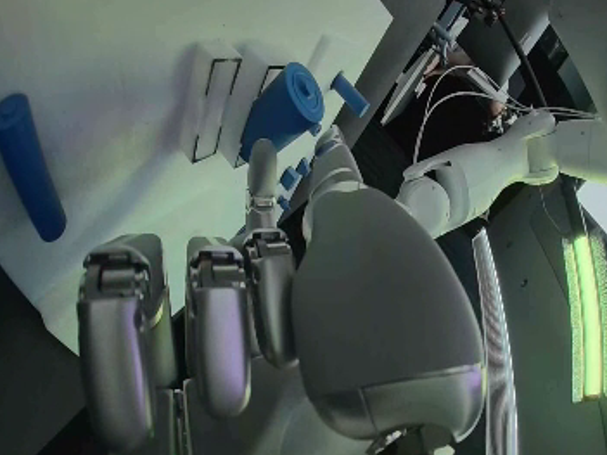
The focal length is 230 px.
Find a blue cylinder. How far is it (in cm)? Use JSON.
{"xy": [291, 102], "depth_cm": 11.1}
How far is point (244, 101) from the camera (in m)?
0.122
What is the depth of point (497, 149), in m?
0.334
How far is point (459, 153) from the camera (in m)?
0.341
